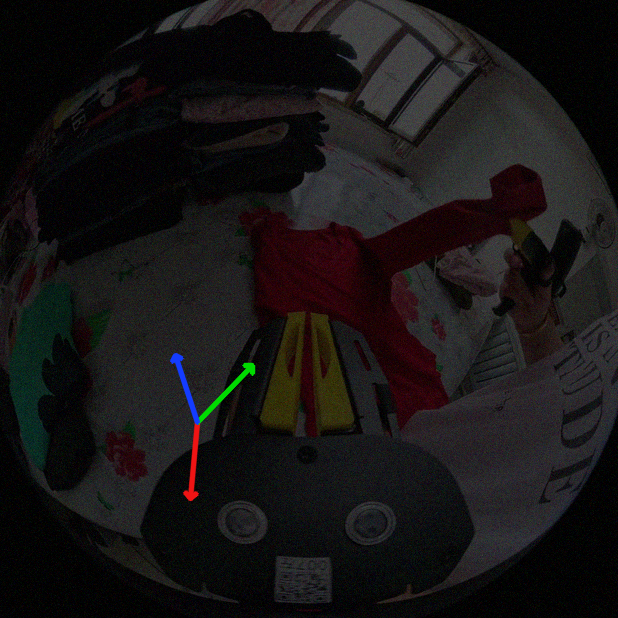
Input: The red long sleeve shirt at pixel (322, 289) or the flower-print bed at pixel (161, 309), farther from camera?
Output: The red long sleeve shirt is the more distant one.
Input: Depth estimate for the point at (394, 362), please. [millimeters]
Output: I'd estimate 326 millimeters.
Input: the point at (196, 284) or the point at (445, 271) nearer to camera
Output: The point at (196, 284) is closest.
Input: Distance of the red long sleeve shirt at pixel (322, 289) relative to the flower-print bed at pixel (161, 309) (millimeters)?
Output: Best guess: 279 millimeters.
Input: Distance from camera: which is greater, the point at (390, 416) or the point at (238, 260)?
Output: The point at (238, 260) sits farther back.
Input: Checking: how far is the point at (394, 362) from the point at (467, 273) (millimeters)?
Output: Around 493 millimeters.
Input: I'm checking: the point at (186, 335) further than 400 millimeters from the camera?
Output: No.
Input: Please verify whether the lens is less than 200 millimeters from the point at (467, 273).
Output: No.
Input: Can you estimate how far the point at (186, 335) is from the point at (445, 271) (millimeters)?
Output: Looks like 766 millimeters.
